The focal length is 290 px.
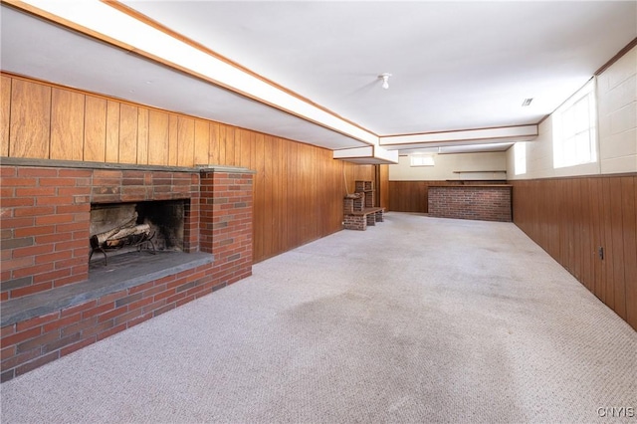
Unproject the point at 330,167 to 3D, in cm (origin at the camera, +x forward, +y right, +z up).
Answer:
(650, 28, 101)

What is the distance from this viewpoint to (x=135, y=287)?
89.1 inches

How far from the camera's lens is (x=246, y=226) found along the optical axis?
350cm

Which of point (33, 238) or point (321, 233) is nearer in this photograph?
point (33, 238)

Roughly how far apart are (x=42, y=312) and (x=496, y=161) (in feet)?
37.2

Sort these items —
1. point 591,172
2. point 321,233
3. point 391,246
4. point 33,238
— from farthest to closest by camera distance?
1. point 321,233
2. point 391,246
3. point 591,172
4. point 33,238

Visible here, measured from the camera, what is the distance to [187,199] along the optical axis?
3.09 metres

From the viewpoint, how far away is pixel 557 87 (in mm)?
3105

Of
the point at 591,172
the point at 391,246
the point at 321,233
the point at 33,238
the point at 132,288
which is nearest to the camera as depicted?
the point at 33,238

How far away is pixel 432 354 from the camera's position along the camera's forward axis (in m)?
1.85

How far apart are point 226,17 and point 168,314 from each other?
2.32 meters

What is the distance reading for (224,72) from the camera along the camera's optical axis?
2.36 meters

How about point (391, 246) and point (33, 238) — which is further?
point (391, 246)

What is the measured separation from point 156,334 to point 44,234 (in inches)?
39.8

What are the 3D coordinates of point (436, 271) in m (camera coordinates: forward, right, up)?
(3.62, 1.49, -0.75)

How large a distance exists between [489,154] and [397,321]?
9586 millimetres

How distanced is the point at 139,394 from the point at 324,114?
3458mm

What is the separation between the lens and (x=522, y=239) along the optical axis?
5.62 meters

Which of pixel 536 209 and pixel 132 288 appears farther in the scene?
pixel 536 209

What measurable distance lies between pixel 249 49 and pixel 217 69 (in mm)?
319

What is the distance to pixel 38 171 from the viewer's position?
1879mm

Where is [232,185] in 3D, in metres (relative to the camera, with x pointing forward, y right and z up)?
(3.29, -0.99, 0.30)

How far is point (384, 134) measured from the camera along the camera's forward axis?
5.85 meters
